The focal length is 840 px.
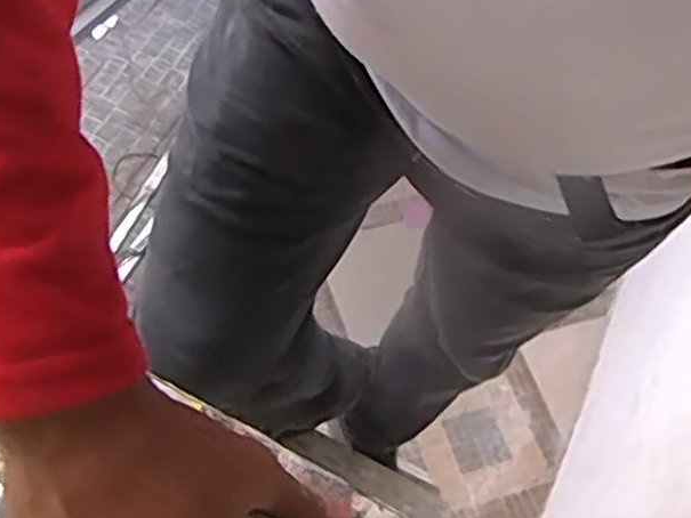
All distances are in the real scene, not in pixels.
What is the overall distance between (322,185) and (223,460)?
300 mm

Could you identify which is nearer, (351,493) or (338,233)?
(351,493)

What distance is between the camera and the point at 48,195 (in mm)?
276

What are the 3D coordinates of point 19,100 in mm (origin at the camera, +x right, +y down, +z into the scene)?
(-109, -53, 269)

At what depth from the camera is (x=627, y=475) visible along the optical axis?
1629 millimetres

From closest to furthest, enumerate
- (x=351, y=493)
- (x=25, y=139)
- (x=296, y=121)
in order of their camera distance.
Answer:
1. (x=25, y=139)
2. (x=351, y=493)
3. (x=296, y=121)

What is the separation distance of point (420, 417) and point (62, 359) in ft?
2.872

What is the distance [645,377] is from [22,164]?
1.624 m

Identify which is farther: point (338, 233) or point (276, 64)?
point (338, 233)

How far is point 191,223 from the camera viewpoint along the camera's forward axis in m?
0.549

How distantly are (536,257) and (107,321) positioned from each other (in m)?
0.434

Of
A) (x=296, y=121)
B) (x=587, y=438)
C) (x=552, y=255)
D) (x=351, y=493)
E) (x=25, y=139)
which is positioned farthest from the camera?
(x=587, y=438)

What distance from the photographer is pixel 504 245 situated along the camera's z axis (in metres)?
0.655

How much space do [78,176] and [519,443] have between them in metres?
2.021

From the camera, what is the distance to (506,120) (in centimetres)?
38.5

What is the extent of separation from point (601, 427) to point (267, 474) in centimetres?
174.9

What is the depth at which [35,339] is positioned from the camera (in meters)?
0.276

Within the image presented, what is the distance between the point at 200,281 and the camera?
0.561 metres

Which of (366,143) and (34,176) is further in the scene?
(366,143)

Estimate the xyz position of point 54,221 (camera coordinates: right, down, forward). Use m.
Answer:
(-0.100, -0.013, 0.277)

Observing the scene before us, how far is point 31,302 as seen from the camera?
275mm

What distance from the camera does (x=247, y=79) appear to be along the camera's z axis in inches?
20.64

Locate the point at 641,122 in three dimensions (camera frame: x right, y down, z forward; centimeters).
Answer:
(11.1, -5.2, 32.9)
